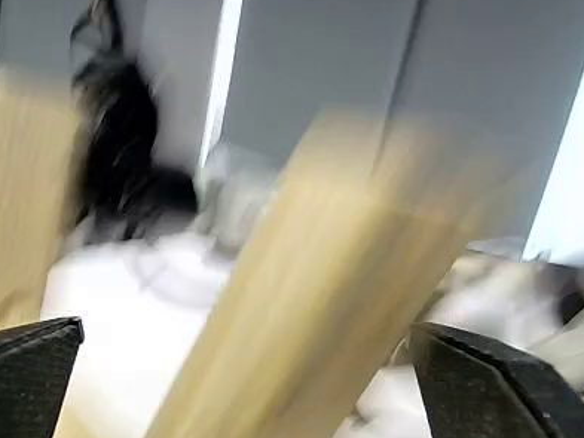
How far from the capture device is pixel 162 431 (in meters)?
0.11

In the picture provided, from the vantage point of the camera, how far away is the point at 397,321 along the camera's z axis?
0.10 m

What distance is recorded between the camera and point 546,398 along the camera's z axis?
61mm

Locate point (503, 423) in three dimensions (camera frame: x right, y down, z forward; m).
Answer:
(0.030, 0.029, 0.063)

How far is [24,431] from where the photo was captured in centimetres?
6.8

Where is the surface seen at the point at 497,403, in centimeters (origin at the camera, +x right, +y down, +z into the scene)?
(3.0, 2.7, 6.5)

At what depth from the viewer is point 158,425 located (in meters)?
0.11

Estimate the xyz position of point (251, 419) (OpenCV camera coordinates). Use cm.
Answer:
(-0.9, 4.3, 9.2)

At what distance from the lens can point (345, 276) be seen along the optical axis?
88mm

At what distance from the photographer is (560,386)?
0.212 feet

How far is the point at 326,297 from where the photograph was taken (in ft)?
0.29

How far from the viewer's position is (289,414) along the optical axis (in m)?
0.09
